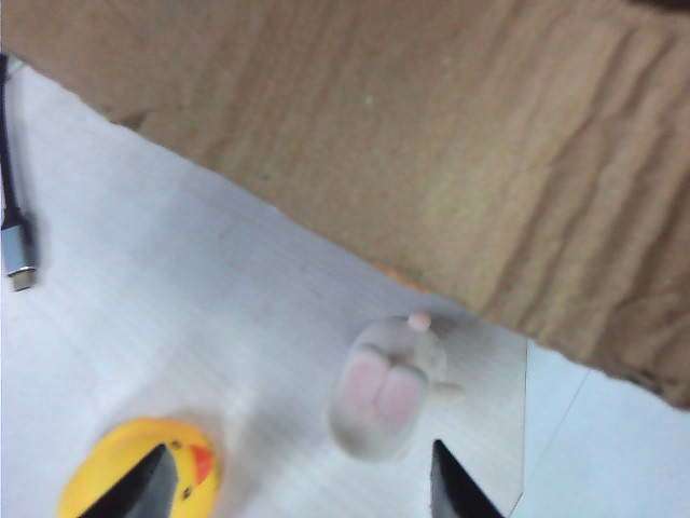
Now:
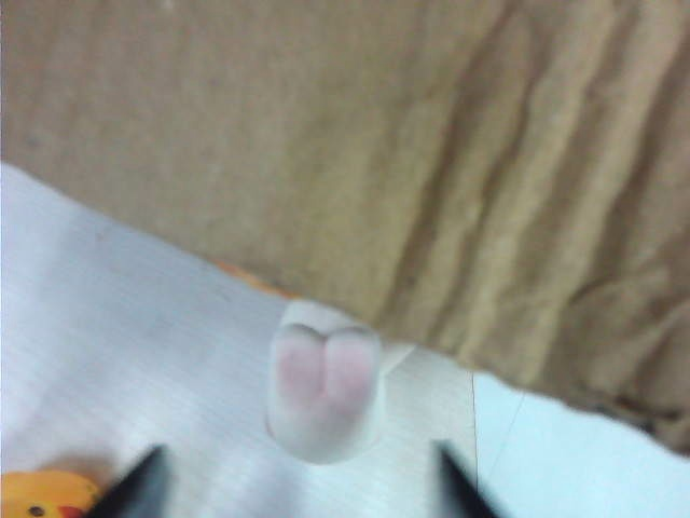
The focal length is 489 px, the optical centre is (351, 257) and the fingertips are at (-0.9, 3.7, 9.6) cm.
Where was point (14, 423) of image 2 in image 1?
[144, 380]
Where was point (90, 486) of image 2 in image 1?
[207, 437]
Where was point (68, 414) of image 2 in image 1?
[188, 377]
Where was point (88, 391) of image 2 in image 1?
[205, 360]
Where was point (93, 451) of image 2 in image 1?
[206, 410]
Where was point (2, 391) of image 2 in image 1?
[136, 352]
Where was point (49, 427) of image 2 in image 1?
[171, 386]
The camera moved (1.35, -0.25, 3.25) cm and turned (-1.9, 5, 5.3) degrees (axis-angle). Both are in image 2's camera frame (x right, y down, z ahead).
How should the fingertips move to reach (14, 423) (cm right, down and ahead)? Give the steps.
Match in image 1: (144, 380)
Lens distortion: small
With the camera's turn undone = (144, 380) rotated by (1.9, -5, -5.3) degrees = (106, 389)
Shift in x = 106 - 14 = 92 px
Pixels from centre = 106 - 351 = -245 px
Depth = (focal length * move right - pixels from centre * move ahead) / shift = (489 * 1.35 - (-245) * 3.25) / 92 = (660.15 - (-796.25)) / 92 = 1456.4 / 92 = 15.8 cm
Right of the camera = (x - centre x) * depth / focal length = (14 - 351) * 15.8 / 489 = -10.9 cm
Down from the camera = (y - centre y) * depth / focal length = (423 - 257) * 15.8 / 489 = 5.4 cm
Offset = (right, down, depth) - fingertips = (-10.9, 5.4, 15.8) - (-0.9, 3.7, 9.6) = (-10.0, 1.7, 6.2) cm
Between the fingers? no
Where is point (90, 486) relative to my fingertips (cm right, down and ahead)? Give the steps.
Match in image 1: (207, 437)
Lens distortion: small
With the camera's turn undone = (207, 437) rotated by (1.9, -5, -5.3) degrees = (178, 438)
Shift in x = 178 - 90 = 88 px
Pixels from centre = 178 - 351 = -173 px
Depth = (focal length * move right - pixels from centre * move ahead) / shift = (489 * 1.35 - (-173) * 3.25) / 88 = (660.15 - (-562.25)) / 88 = 1222.4 / 88 = 13.9 cm
Right of the camera = (x - centre x) * depth / focal length = (90 - 351) * 13.9 / 489 = -7.4 cm
Down from the camera = (y - centre y) * depth / focal length = (486 - 257) * 13.9 / 489 = 6.5 cm
Offset = (right, down, depth) - fingertips = (-7.4, 6.5, 13.9) - (-0.9, 3.7, 9.6) = (-6.5, 2.8, 4.3) cm
Between the fingers? no
